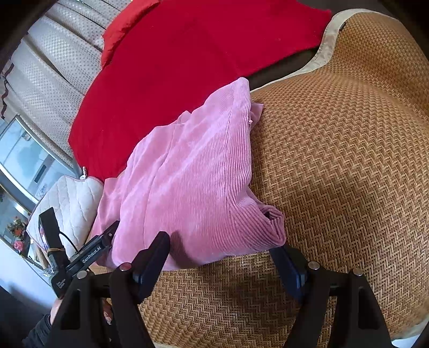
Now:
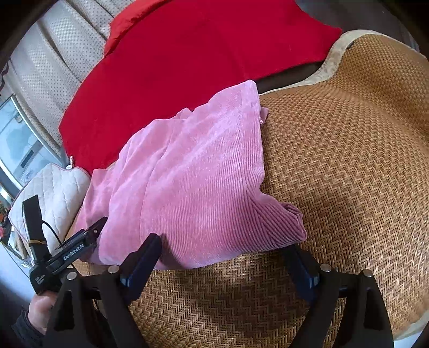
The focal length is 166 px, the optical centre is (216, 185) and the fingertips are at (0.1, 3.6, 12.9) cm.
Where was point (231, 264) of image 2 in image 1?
[226, 265]
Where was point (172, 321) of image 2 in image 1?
[187, 319]
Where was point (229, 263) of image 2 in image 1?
[225, 263]
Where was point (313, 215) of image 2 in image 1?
[304, 215]
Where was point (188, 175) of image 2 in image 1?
[182, 182]
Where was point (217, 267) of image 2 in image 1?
[214, 266]
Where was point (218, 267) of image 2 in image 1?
[215, 267]
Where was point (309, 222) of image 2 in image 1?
[300, 222]
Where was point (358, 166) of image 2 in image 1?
[354, 158]
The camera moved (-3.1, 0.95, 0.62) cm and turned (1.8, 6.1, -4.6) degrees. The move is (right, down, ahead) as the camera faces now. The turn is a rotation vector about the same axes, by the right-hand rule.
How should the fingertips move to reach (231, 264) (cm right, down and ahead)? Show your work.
Same point in image 1: (226, 265)
Lens distortion: small
Without the rotation = (226, 265) rotated by (-1.8, -6.1, 4.6) degrees = (202, 271)
Disparity in x = 202 - 231 = -29 px
Pixels from centre = 202 - 216 = -14 px
Depth = (focal length * move right - pixels from centre * move ahead) / disparity = (166 * (-3.1) - (-14) * 0.62) / (-29) = (-514.6 - (-8.68)) / (-29) = -505.92 / (-29) = 17.4 cm
Right of the camera: about 1.7 cm
Down from the camera: about 9.1 cm
From the fingertips = (right, down, depth) - fingertips = (1.7, 9.1, 17.4) - (0.1, 3.6, 12.9) = (1.6, 5.5, 4.5) cm
Would the fingertips close on that exact spot? no
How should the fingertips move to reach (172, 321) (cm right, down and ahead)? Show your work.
Same point in image 1: (187, 319)
Lens distortion: too large to triangulate
Depth by eye: about 14.6 cm
Right of the camera: about -5.4 cm
Down from the camera: about 16.6 cm
From the fingertips = (right, down, depth) - fingertips = (-5.4, 16.6, 14.6) - (0.1, 3.6, 12.9) = (-5.5, 13.0, 1.7) cm
Would the fingertips close on that exact spot? no
